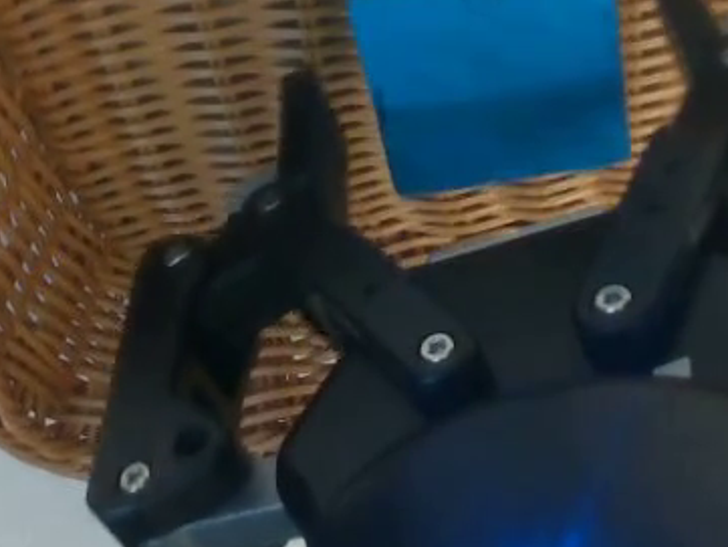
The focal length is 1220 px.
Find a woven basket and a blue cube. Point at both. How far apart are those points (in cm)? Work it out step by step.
Woven basket: at (1, 61), depth ≈ 30.7 cm
Blue cube: at (493, 21), depth ≈ 22.8 cm
Gap across the image ≈ 11.3 cm
Depth gap = 30.7 - 22.8 = 7.9 cm
Distance = √(gap across the image² + depth gap²) = √(11.3² + 7.9²) = 13.8 cm
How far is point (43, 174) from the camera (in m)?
0.327
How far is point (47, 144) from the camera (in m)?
0.325
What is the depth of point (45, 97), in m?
0.314
